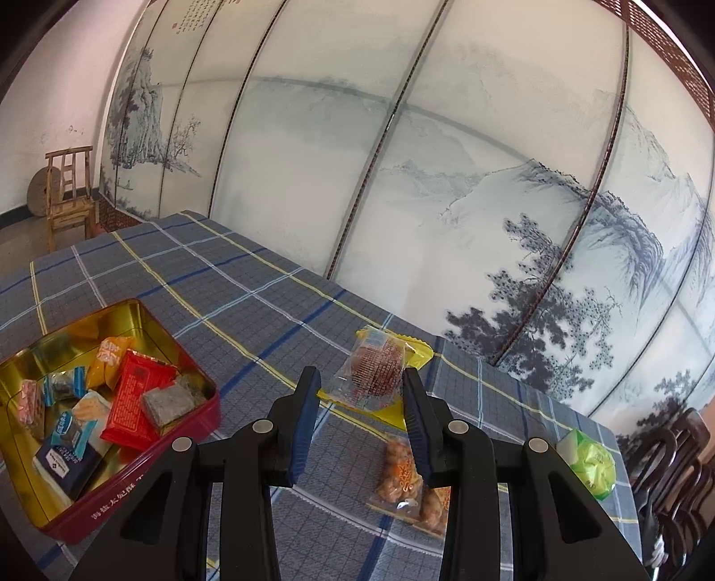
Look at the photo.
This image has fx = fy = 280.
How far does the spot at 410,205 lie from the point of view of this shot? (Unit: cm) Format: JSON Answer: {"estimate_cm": 59.8}
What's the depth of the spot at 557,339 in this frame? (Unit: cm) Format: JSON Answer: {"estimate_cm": 57.7}
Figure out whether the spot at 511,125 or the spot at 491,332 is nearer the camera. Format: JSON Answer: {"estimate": "spot at 511,125"}
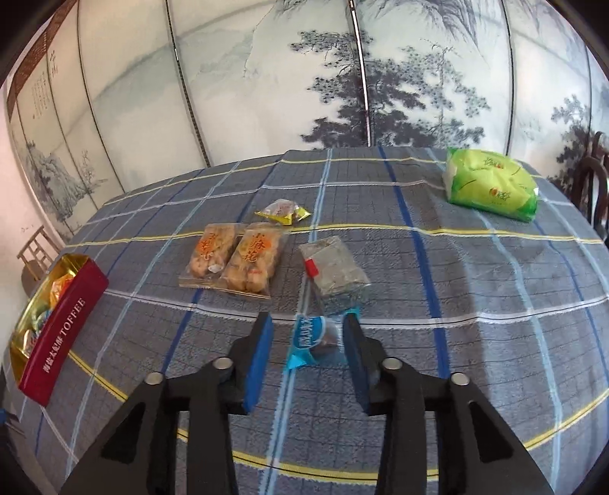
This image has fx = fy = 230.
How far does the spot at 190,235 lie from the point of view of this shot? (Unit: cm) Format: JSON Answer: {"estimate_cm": 29.2}
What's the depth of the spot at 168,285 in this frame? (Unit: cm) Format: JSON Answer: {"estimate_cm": 22.7}
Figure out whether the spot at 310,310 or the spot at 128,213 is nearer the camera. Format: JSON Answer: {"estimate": "spot at 310,310"}
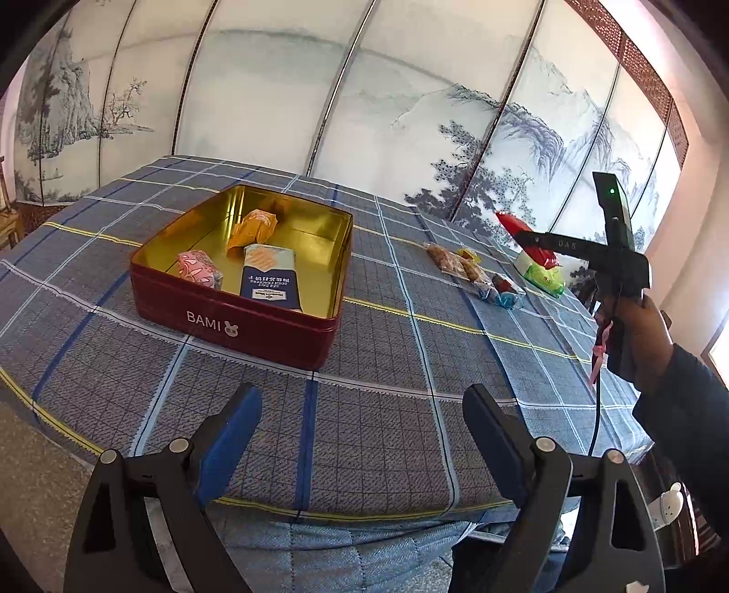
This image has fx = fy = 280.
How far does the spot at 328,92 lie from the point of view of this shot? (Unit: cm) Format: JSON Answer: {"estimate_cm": 63.6}
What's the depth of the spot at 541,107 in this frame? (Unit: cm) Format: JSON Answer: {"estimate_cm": 63.3}
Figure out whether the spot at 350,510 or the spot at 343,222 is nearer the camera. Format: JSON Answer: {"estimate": "spot at 350,510"}
